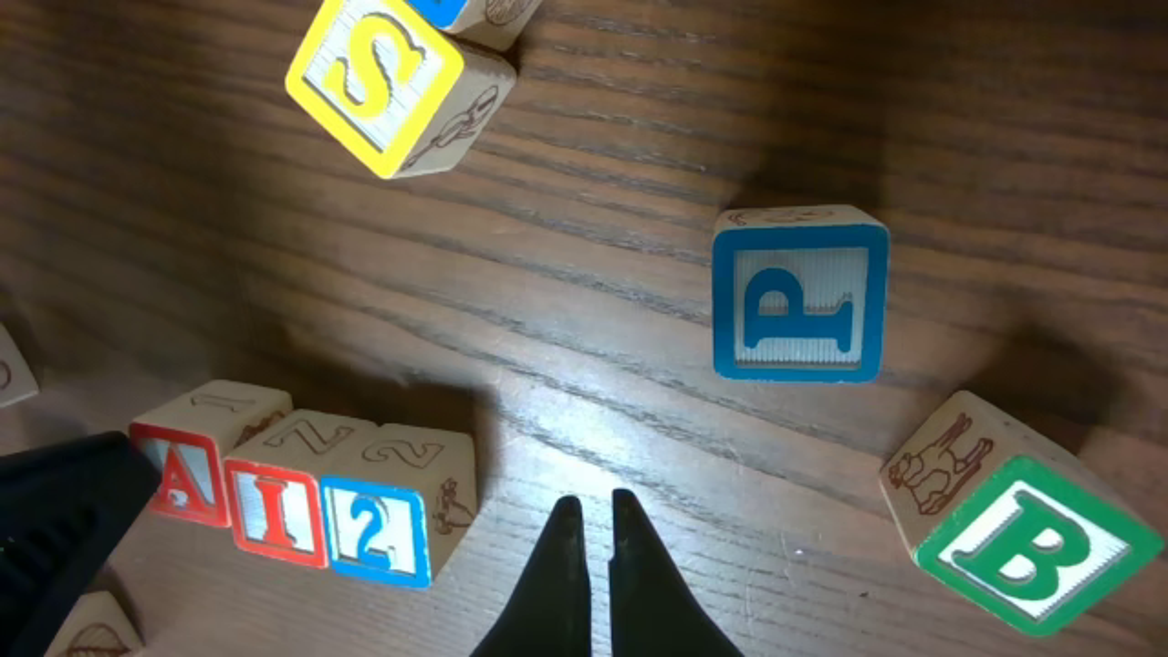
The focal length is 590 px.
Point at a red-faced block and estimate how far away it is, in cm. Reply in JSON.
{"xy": [274, 468], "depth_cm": 15.2}
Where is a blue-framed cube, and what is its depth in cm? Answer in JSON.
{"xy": [375, 511], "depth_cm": 14.8}
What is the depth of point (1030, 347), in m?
0.127
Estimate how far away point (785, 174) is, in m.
0.128
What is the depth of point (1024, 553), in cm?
11.0
